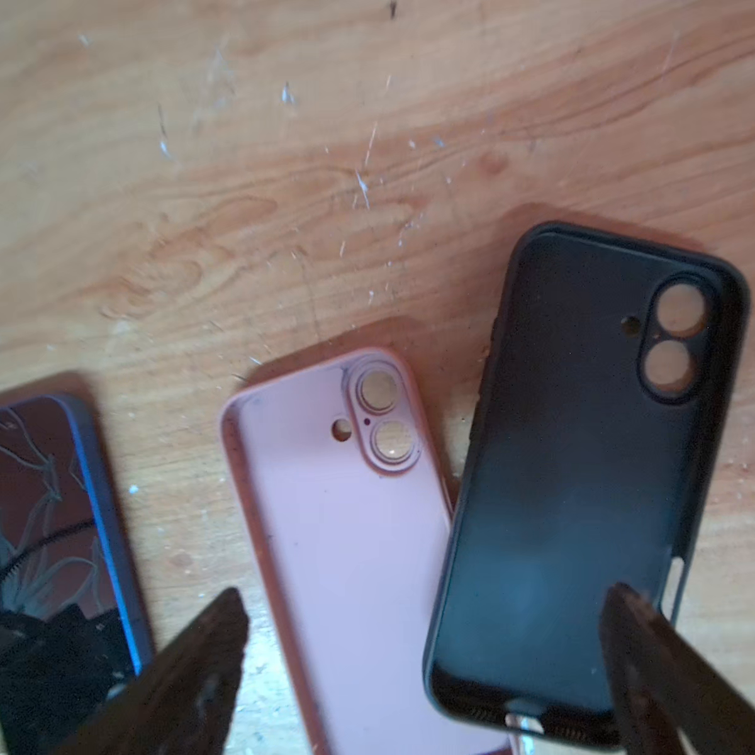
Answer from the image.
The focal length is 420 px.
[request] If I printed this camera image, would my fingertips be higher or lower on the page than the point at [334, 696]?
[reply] higher
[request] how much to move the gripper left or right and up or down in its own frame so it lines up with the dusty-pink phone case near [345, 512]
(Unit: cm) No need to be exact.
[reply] left by 3cm, down by 3cm
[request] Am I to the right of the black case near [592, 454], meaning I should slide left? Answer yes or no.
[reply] no
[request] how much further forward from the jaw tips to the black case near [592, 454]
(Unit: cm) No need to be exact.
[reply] 5cm
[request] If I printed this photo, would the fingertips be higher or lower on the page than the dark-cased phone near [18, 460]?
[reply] lower
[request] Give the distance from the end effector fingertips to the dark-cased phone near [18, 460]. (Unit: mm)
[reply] 177mm
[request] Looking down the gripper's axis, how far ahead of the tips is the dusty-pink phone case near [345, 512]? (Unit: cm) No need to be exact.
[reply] 6cm
